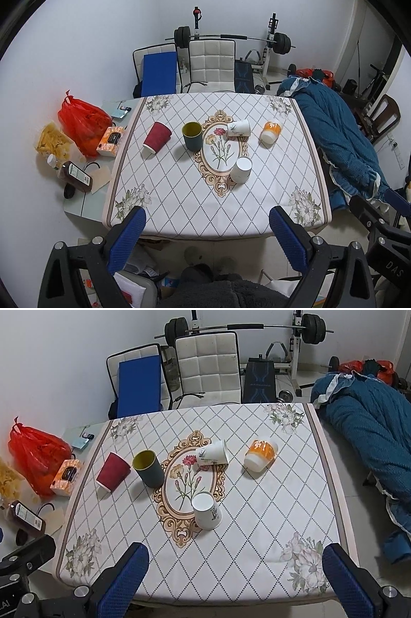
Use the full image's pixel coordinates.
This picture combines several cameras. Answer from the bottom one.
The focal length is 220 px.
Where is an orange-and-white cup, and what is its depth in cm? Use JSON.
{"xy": [260, 454], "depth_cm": 60.4}
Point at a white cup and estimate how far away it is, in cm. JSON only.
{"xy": [213, 453], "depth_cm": 62.7}
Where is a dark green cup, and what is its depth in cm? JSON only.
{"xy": [148, 469], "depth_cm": 55.8}
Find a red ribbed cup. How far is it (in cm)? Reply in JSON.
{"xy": [112, 471], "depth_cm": 61.7}
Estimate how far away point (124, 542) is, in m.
0.545
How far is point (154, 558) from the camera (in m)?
0.519
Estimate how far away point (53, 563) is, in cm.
50.0
